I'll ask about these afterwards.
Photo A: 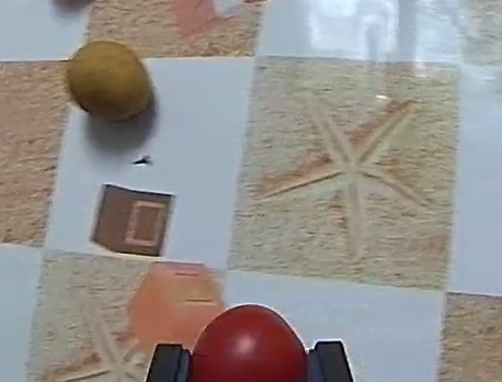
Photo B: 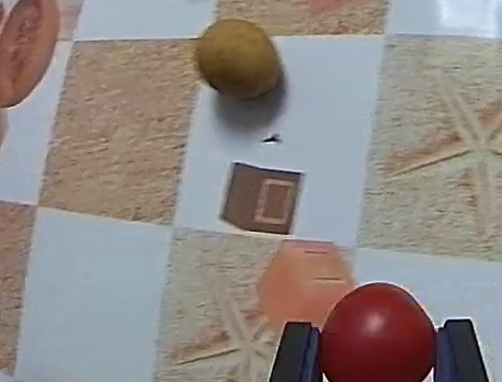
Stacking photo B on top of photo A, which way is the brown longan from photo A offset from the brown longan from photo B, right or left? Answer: left
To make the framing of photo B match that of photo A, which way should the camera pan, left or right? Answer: right
